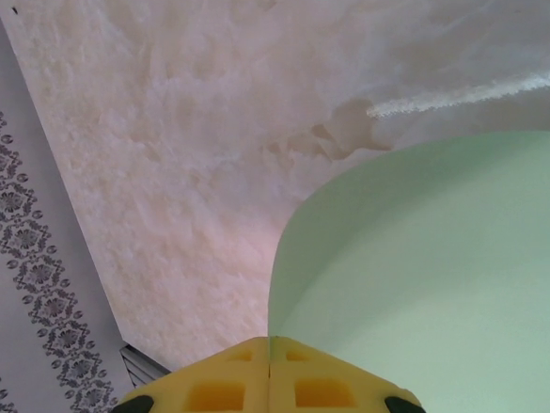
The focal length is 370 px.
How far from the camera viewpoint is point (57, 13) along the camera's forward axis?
368mm

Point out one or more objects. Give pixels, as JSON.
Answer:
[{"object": "paper", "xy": [438, 287]}]

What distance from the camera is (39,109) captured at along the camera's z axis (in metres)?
0.509

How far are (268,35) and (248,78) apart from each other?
29 mm

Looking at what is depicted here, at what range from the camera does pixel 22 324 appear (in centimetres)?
54.9

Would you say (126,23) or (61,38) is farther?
(61,38)

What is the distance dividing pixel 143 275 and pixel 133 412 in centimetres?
41.2

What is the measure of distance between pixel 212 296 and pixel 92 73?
0.805 ft

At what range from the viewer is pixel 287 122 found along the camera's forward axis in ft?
0.685

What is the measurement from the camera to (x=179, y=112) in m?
0.278

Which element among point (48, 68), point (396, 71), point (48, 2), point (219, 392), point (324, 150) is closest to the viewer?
point (219, 392)

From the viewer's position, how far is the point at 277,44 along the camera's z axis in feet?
0.643

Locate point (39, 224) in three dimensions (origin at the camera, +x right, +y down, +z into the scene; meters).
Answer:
(-0.364, 0.028, 0.559)

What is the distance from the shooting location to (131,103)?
12.76 inches

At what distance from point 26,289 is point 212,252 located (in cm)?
41.5

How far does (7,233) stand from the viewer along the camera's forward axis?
535mm

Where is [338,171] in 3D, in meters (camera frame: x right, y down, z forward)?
(0.033, -0.018, 0.195)

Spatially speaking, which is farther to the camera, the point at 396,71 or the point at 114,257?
the point at 114,257
